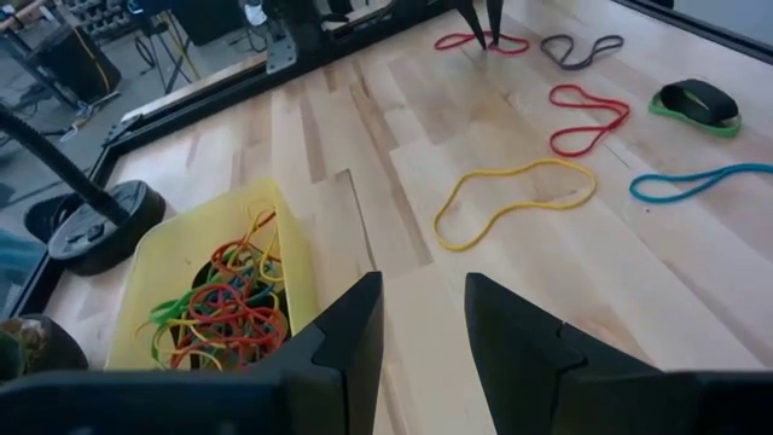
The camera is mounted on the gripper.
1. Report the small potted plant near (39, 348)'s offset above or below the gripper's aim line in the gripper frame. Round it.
0.13 meters down
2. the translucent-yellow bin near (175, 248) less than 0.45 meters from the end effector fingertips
yep
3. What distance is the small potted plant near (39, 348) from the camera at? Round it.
approximately 0.28 meters
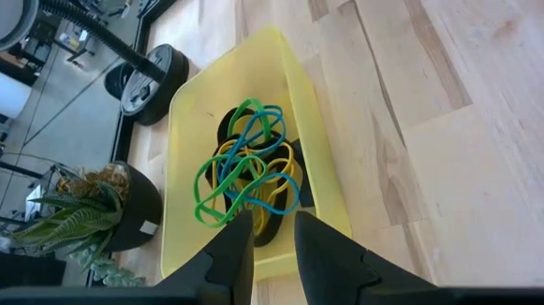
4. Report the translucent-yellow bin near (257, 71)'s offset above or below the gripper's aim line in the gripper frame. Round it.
0.05 meters up
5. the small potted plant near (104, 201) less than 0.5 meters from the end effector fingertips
yep
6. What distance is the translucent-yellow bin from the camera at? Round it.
approximately 0.28 meters
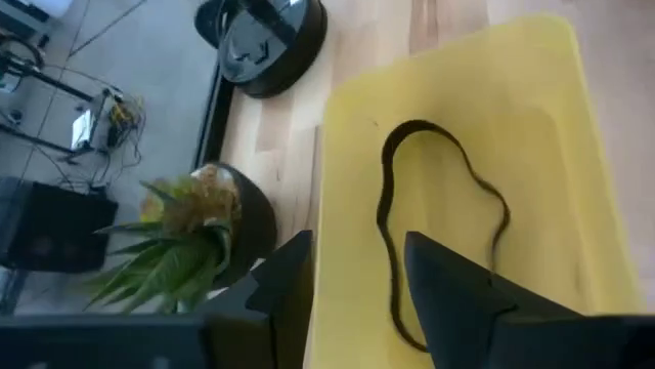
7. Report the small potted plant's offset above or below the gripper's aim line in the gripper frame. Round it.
0.05 meters down
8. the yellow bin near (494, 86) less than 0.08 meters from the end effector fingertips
nope
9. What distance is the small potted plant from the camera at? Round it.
approximately 0.19 meters
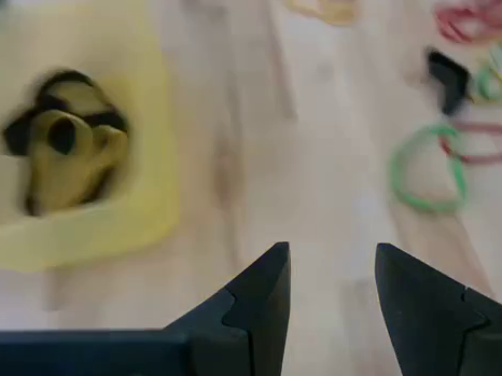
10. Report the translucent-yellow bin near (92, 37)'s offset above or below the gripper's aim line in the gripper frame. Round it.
0.08 meters up
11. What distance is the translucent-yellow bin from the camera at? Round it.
approximately 0.28 meters
